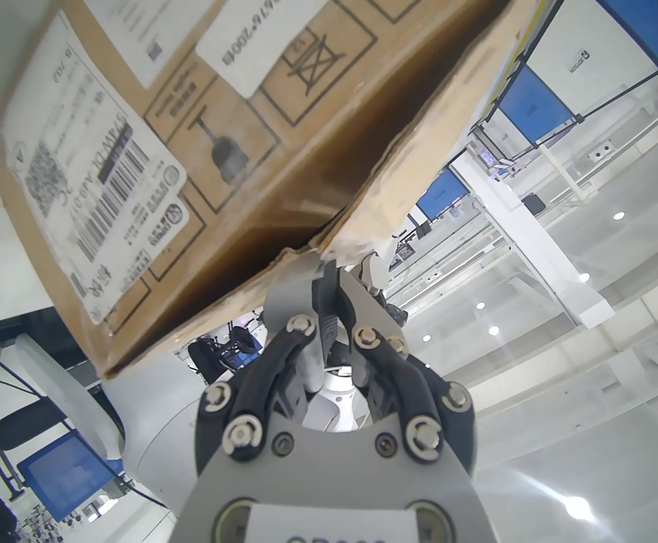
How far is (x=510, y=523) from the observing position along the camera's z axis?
374.1cm

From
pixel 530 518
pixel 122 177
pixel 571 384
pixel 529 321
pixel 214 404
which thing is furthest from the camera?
pixel 529 321

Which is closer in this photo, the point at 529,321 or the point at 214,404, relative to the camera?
the point at 214,404

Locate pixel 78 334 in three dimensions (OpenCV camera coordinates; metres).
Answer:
(-0.122, 0.030, 0.109)

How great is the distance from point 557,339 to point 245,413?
6.440 meters

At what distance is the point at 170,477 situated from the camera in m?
0.439

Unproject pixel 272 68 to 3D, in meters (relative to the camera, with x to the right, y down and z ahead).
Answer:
(-0.019, -0.061, 0.070)

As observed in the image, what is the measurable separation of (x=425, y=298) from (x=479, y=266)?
1.657m

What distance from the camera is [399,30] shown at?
0.061 metres

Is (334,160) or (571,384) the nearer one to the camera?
(334,160)

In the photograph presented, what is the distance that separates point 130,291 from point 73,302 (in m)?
0.039

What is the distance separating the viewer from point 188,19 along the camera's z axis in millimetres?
75

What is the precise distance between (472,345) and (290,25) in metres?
7.102

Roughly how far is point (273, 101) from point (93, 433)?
0.739 m

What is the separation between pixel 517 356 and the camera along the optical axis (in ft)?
16.749

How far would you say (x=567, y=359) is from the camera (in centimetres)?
451.7

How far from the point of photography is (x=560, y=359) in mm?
4573

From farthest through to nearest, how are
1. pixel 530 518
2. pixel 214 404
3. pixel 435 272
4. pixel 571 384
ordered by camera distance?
pixel 435 272 → pixel 571 384 → pixel 530 518 → pixel 214 404

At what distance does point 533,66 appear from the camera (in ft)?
8.877

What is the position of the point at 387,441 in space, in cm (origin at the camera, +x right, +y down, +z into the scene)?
(1.3, 4.3, 6.1)

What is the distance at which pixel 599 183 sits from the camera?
4474 mm

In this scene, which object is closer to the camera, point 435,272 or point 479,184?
point 479,184

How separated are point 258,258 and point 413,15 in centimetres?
9.5
